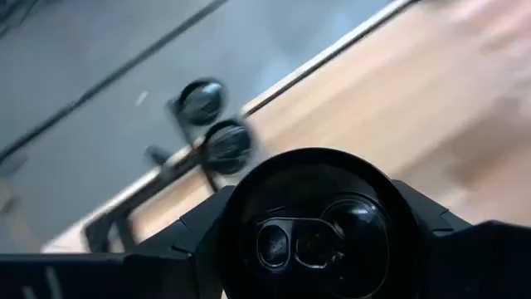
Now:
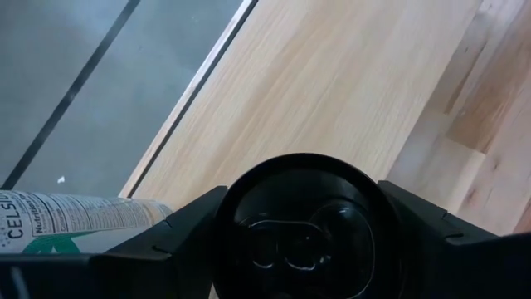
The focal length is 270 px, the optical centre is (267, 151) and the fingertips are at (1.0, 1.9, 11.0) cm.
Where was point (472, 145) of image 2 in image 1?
[462, 183]
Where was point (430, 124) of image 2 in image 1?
[431, 167]
